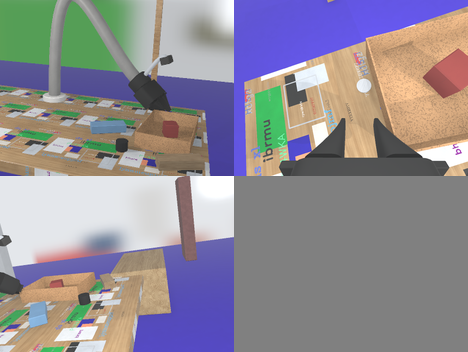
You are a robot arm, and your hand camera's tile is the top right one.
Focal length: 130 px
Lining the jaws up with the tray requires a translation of 7.2 cm right and 1.9 cm up.
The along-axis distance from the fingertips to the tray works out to 4.6 cm.
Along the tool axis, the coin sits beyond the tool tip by 5.7 cm.
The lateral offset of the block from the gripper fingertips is 10.0 cm right.
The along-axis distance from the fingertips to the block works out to 2.1 cm.
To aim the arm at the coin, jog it 0.9 cm right and 1.7 cm up.
